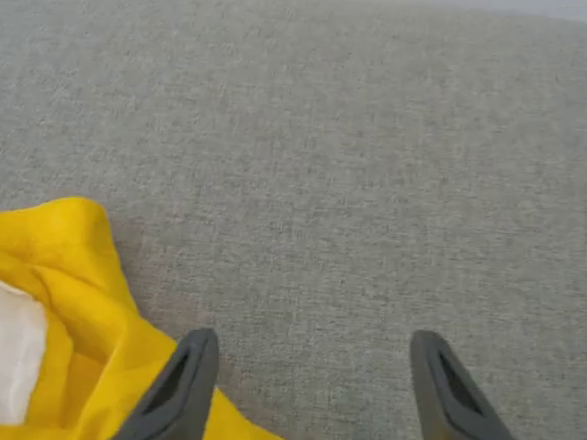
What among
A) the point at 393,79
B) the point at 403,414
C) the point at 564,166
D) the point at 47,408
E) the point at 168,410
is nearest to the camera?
the point at 168,410

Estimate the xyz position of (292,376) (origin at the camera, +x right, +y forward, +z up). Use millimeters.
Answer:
(-1, 168, -53)

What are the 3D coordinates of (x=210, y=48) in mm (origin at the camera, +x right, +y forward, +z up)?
(-42, 270, 85)

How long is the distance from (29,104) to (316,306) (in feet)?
0.530

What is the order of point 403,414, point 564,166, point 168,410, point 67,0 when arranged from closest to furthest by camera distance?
point 168,410 → point 403,414 → point 564,166 → point 67,0

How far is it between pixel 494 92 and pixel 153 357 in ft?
0.687

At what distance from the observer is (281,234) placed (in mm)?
201

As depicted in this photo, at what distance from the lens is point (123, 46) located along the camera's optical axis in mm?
268

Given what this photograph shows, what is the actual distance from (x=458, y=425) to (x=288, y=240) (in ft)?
0.418

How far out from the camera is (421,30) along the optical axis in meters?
0.291

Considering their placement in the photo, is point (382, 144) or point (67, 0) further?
point (67, 0)

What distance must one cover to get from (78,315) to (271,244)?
0.238 ft

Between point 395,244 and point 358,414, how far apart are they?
0.069m

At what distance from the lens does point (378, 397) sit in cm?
16.5

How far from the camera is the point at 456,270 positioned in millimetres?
195

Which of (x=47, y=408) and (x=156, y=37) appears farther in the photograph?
(x=156, y=37)

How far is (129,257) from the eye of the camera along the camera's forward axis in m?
0.192

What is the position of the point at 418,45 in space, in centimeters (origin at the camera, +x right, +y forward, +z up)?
(6.6, 28.0, 9.2)

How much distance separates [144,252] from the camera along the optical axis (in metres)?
0.193

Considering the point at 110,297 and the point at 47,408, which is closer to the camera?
the point at 47,408

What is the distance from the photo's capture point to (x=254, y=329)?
177 millimetres

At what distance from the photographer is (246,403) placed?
163mm

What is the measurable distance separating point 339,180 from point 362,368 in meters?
0.083
